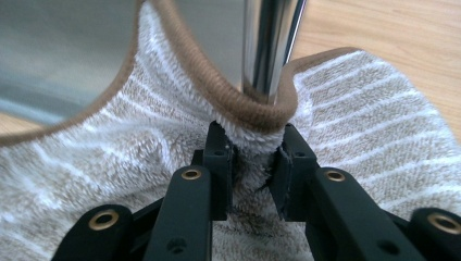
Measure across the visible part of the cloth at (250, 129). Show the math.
Actual size ≈ 23.1 cm
Endpoints: (44, 129), (448, 129)
Size in the image = 448 - 44 = 404 px
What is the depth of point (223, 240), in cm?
9.7
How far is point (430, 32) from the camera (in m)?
0.21
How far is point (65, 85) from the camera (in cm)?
16.6
